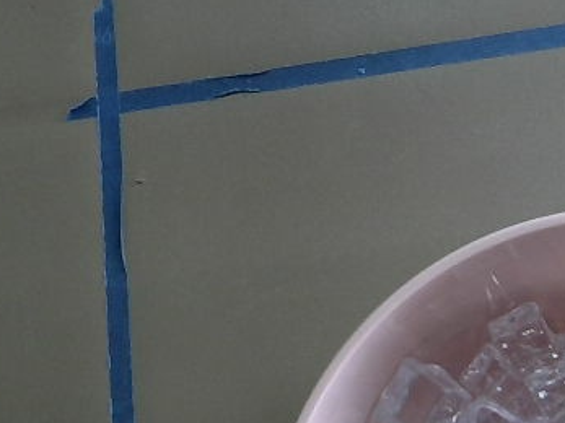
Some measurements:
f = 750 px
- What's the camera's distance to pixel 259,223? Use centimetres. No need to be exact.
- Approximately 32cm.
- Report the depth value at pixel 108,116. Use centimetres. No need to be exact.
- Approximately 35cm.
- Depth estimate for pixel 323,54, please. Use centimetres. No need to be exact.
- Approximately 33cm.
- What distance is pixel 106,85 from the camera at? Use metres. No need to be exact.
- Approximately 0.35m.
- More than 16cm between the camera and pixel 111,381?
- Yep.
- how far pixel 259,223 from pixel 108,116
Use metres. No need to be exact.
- Approximately 0.09m.
